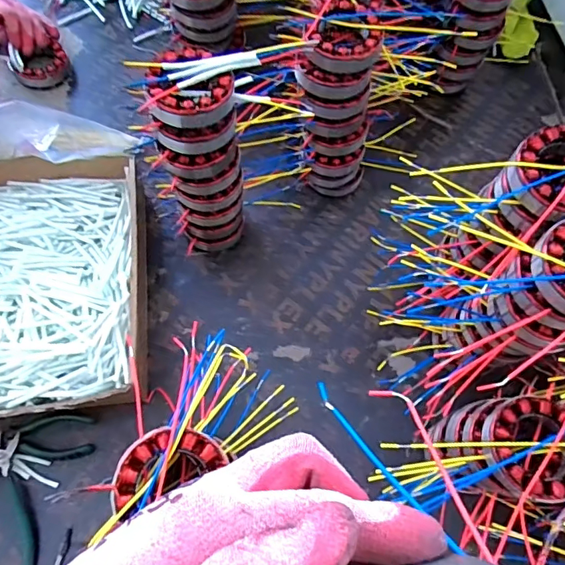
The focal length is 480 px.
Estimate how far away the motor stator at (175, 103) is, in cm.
46.8
